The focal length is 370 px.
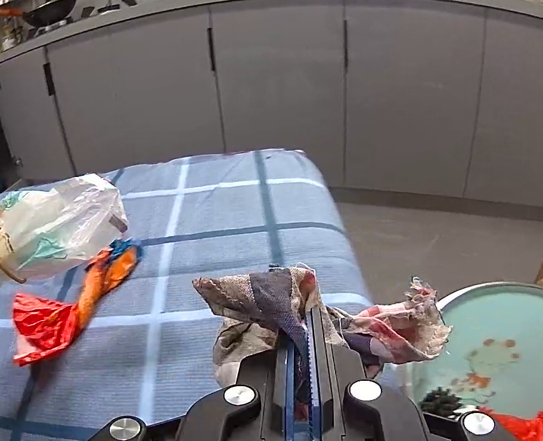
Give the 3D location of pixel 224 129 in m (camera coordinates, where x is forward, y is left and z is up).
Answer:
(1.258, 0.166, 0.318)

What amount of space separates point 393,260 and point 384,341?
1001 mm

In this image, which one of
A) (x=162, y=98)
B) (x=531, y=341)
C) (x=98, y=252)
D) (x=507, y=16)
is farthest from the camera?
(x=162, y=98)

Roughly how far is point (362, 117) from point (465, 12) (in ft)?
1.541

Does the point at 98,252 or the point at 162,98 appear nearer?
the point at 98,252

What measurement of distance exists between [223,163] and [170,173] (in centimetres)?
7.5

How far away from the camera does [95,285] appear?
0.287 meters

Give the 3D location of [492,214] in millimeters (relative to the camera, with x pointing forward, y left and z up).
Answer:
(1153, -791, 25)

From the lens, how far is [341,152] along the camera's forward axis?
1192 millimetres

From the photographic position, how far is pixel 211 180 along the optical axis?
467mm

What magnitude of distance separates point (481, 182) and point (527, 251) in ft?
0.935

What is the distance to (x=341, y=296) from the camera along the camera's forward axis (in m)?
0.280

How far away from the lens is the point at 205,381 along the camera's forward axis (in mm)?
226

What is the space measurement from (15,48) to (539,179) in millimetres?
2225

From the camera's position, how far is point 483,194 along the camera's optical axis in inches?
44.17

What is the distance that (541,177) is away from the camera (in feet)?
3.315

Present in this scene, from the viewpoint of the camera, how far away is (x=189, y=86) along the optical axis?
1.197 metres

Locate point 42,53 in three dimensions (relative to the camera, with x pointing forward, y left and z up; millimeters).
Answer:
(1245, 999, 722)

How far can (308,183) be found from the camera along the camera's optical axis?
45.1 centimetres

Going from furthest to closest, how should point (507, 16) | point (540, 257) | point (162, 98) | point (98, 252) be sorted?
point (162, 98) → point (540, 257) → point (507, 16) → point (98, 252)

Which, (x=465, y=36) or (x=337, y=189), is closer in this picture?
(x=465, y=36)

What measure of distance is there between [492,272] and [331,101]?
2.385 ft

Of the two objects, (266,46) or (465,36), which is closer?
(465,36)
